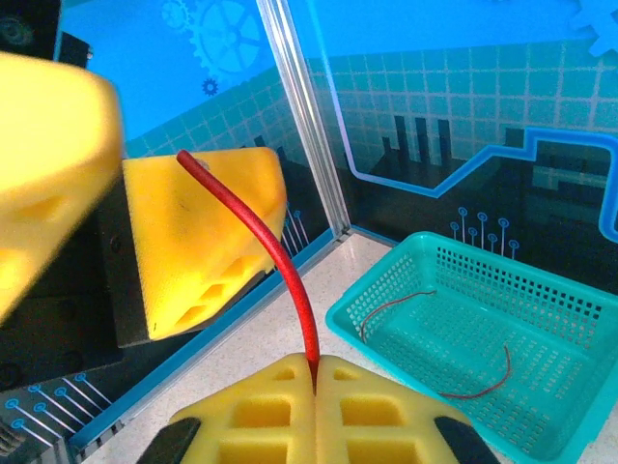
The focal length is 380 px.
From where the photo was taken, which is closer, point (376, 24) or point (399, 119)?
point (376, 24)

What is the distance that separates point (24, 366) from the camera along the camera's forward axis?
0.10 m

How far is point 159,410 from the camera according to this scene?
677 millimetres

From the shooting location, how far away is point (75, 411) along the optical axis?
2.260 feet

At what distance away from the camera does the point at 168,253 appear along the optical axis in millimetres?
109

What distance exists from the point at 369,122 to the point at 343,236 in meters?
0.32

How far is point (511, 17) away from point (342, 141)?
0.41m

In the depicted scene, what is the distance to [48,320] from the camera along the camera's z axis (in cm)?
10.8

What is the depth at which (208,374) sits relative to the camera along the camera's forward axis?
2.323 ft

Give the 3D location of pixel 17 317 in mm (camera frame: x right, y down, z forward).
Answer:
(-80, 22, 102)

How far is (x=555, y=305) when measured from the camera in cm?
54.0

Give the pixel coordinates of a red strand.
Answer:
[290,271]

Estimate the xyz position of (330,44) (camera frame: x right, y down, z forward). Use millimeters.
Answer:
(36, -342, 674)

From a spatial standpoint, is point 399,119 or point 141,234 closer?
point 141,234

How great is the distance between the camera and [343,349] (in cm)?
66.4

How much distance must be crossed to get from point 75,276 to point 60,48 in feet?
0.26

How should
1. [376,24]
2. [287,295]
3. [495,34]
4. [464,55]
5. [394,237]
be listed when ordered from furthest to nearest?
[394,237], [287,295], [376,24], [464,55], [495,34]

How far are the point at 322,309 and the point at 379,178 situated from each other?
294 mm
